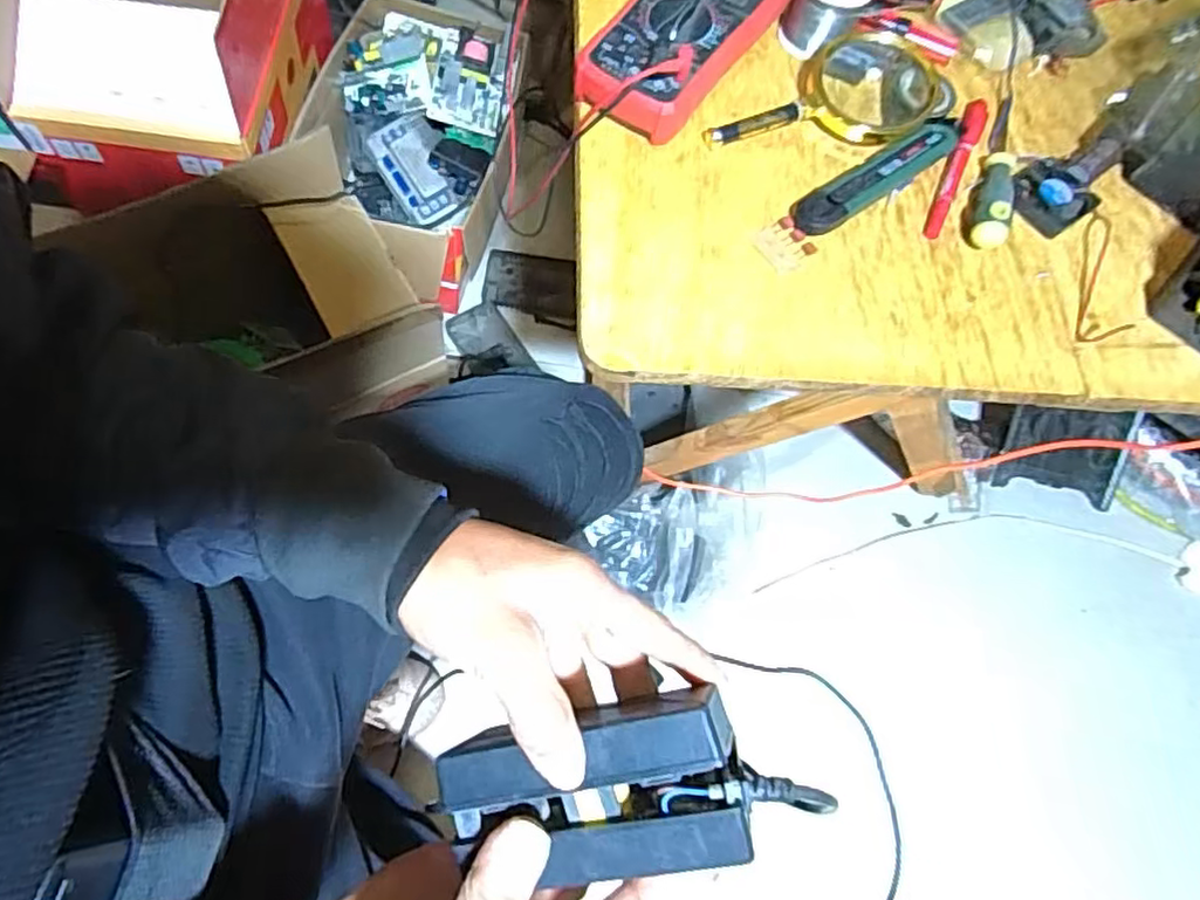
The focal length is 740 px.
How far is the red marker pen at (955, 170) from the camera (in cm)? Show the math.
Edge pixels: (981, 99), (932, 240)
Real span across the view ~ 11.1 cm
Span in pixels = sqrt((981 - 932)**2 + (240 - 99)**2) = 149 px
Distance from the camera = focal length * real span / span in pixels = 740 * 11.1 / 149 = 55.1 cm
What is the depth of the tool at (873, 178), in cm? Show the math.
Edge pixels: (793, 228), (958, 128)
Real span across the view ~ 13.8 cm
Span in pixels = sqrt((958 - 793)**2 + (228 - 128)**2) = 193 px
Distance from the camera = focal length * real span / span in pixels = 740 * 13.8 / 193 = 52.9 cm
